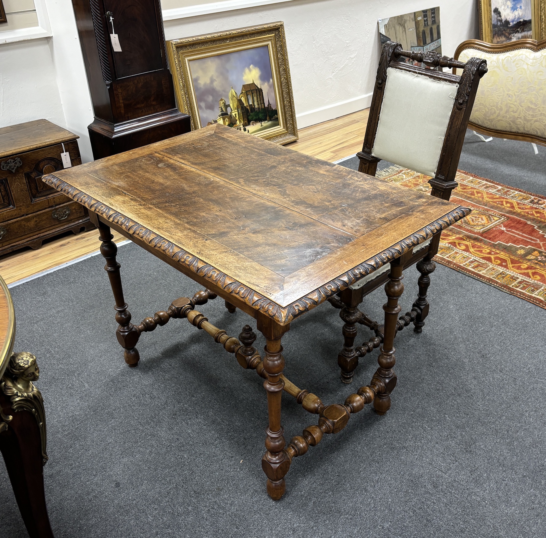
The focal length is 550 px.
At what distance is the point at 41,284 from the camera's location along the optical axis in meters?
3.01

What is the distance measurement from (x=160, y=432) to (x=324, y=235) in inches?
41.0

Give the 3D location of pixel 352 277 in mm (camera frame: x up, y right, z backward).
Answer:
(-22, 213, -1473)

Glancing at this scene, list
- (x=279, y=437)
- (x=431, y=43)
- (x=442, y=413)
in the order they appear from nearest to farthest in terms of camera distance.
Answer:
(x=279, y=437) < (x=442, y=413) < (x=431, y=43)

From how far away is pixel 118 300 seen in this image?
92.0 inches

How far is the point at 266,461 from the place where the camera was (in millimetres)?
1791

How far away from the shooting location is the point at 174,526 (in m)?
1.77

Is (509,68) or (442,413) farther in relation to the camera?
(509,68)

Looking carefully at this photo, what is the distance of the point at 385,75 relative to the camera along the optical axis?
238 centimetres

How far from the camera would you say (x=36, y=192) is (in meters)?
3.23

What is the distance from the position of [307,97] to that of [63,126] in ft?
6.94

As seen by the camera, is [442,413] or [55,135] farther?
[55,135]

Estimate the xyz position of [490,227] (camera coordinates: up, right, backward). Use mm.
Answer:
(258, 1352, -3420)

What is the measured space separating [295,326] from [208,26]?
2.54 m

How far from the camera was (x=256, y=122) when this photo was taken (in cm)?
443

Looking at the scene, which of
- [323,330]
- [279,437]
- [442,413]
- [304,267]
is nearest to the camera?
[304,267]

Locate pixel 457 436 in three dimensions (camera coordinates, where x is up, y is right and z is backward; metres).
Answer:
(-0.62, 0.69, -2.05)

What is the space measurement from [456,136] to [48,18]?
2625mm

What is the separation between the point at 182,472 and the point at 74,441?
0.46m

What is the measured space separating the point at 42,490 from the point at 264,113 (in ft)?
11.6

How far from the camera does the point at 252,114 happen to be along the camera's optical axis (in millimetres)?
4395

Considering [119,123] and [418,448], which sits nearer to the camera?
[418,448]

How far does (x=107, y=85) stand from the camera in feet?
10.5
